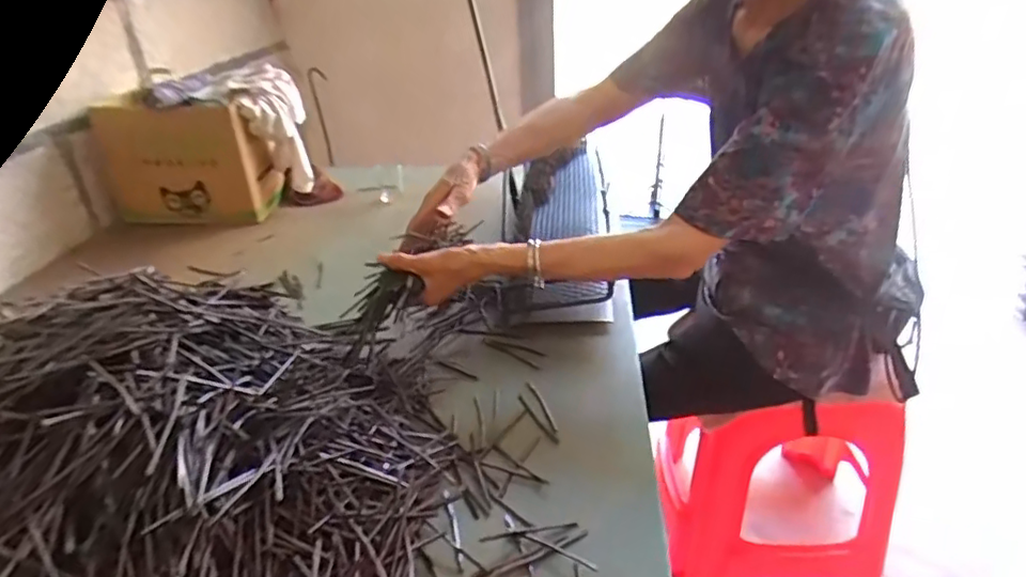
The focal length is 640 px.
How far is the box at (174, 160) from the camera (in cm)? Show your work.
Opposite edges: (105, 169), (282, 171)
Actual size ≈ 35.7 cm
Apparent size = √((282 − 105)² + (171 − 169)²) = 177 px
Distance from the camera = focal length × actual size / apparent size = 640 × 35.7 / 177 = 129.1 cm
